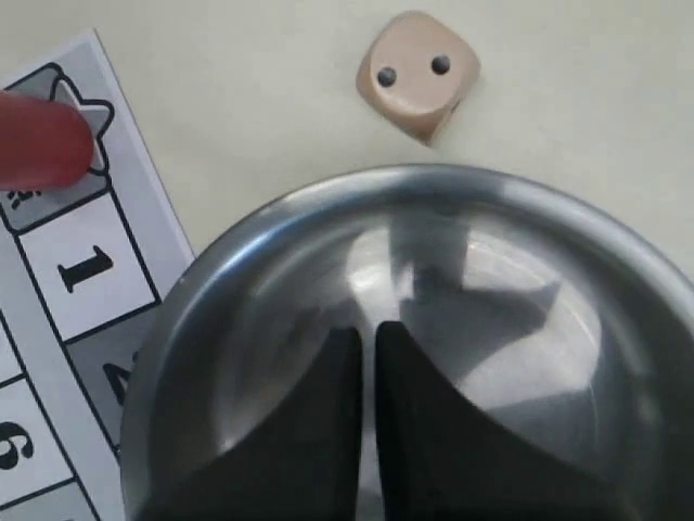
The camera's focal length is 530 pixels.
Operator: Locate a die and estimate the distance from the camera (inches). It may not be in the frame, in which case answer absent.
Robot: <420, 74>, 6.1 inches
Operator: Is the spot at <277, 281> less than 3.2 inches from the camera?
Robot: No
